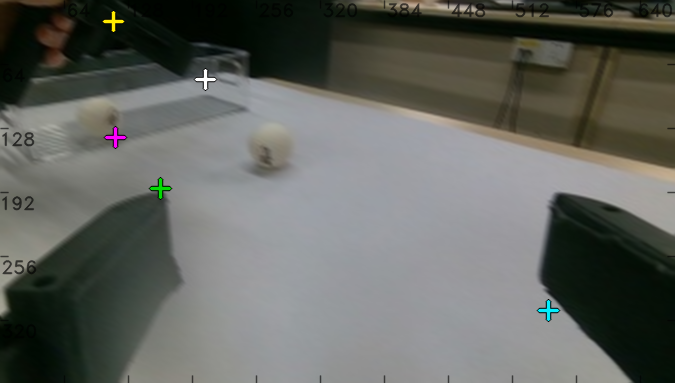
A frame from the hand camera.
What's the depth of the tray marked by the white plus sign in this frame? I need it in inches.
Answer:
18
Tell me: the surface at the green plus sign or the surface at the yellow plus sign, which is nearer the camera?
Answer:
surface at the yellow plus sign
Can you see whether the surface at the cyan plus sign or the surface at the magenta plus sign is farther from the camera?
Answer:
surface at the magenta plus sign
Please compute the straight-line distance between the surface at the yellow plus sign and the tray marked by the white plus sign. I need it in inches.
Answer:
8
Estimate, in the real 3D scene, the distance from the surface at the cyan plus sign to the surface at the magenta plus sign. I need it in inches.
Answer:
16
